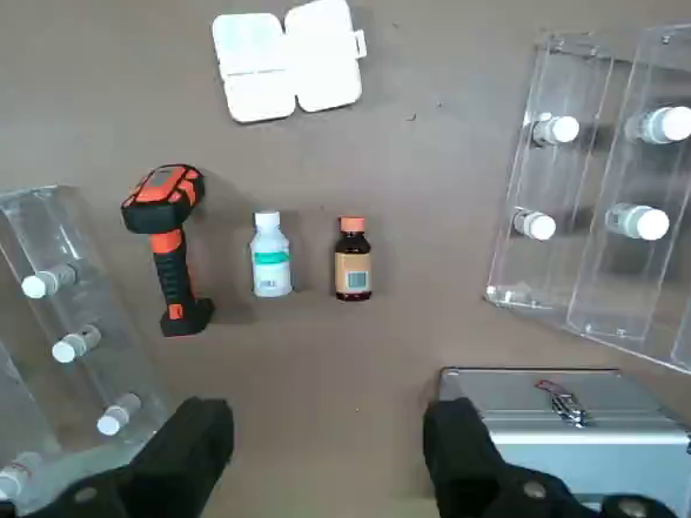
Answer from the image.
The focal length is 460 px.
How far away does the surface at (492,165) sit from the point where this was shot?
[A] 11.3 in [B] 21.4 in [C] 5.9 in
B
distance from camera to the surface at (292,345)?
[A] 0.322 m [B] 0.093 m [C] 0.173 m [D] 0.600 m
D
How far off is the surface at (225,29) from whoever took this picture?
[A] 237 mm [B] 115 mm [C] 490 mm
C
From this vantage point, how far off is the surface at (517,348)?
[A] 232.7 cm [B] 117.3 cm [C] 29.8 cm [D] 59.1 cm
D
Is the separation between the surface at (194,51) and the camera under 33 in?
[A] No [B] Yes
B
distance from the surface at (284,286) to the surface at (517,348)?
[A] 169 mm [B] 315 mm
B
